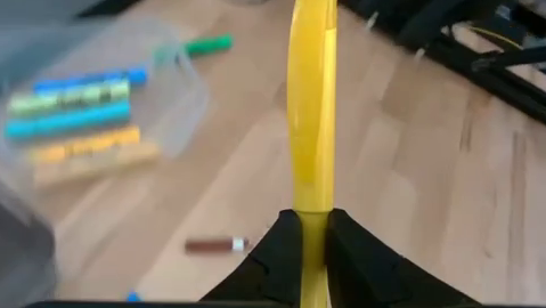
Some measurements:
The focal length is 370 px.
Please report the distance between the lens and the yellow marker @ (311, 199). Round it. 10 cm.
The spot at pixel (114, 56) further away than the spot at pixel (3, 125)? Yes.
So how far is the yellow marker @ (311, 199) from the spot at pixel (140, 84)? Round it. 40 cm.
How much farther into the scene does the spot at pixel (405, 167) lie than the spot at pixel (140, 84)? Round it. 7 cm.
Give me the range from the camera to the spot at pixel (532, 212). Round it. 56 cm.
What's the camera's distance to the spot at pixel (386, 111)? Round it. 58 cm.
